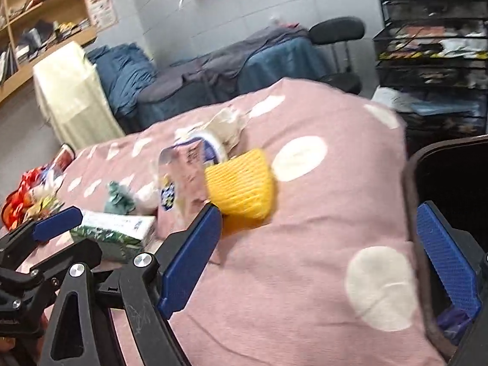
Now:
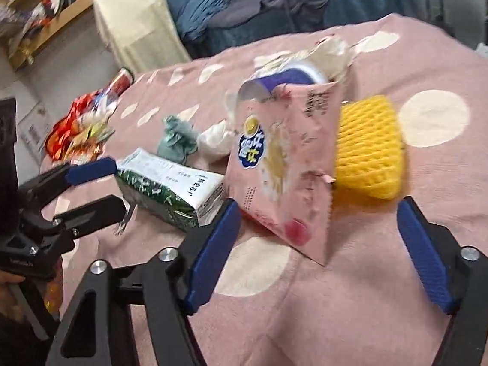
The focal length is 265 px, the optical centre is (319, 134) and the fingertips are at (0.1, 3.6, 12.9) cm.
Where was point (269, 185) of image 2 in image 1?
[180, 217]
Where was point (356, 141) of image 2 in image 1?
[235, 182]
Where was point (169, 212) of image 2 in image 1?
[121, 249]
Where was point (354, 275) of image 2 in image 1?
[239, 268]
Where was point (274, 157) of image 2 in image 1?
[181, 198]
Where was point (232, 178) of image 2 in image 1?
[161, 222]
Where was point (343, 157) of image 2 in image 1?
[227, 194]
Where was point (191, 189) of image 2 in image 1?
[135, 228]
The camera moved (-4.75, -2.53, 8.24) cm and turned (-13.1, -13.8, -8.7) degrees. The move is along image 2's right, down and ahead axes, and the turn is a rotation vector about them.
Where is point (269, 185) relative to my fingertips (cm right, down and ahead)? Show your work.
Match in image 1: (180, 217)
Lens distortion: too large to triangulate
Depth by eye ~ 17.4 cm
Right of the camera = (x - centre x) * depth / focal length = (269 - 319) * 17.4 / 265 = -3.3 cm
Down from the camera = (y - centre y) * depth / focal length = (185 - 134) * 17.4 / 265 = 3.3 cm
Offset = (right, down, depth) - fingertips = (-3.3, 3.3, 17.4) - (0.1, 3.6, 12.9) = (-3.4, -0.3, 4.5) cm
Is that point where the fingertips would close? no
